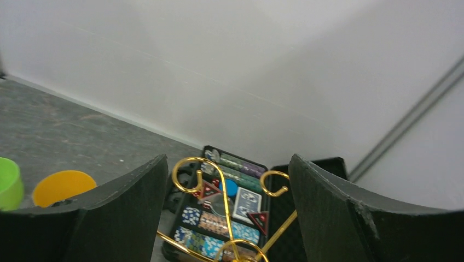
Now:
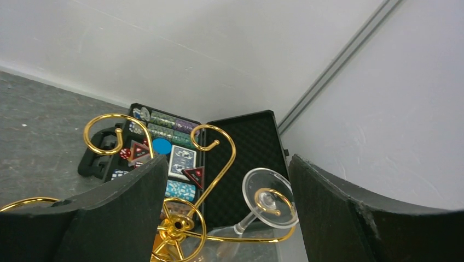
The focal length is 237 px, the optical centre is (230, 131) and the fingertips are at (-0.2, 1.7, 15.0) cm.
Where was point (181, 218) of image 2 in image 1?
[250, 260]
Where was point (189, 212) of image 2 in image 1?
[257, 256]
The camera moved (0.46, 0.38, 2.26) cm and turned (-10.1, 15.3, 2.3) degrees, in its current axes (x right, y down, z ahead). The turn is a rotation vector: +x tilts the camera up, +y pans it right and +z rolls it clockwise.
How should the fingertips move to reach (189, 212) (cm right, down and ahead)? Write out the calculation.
Match in image 1: (257, 256)
Lens distortion: small
Corrected for the turn = (257, 256) rotated by (10.1, -15.3, -2.3) degrees = (197, 207)
Disparity in x = 197 - 189 = 8 px, too small to triangulate
Estimated depth ≈ 22.5 cm
Right of the camera = (x - centre x) × depth / focal length = (189 - 230) × 22.5 / 237 = -3.9 cm
Down from the camera = (y - centre y) × depth / focal length = (212 - 131) × 22.5 / 237 = 7.7 cm
From the fingertips = (right, down, depth) - fingertips = (-3.9, 7.7, 22.5) - (-0.2, 1.7, 15.0) = (-3.7, 6.0, 7.5) cm
Would closing now pinch that exact spot? no
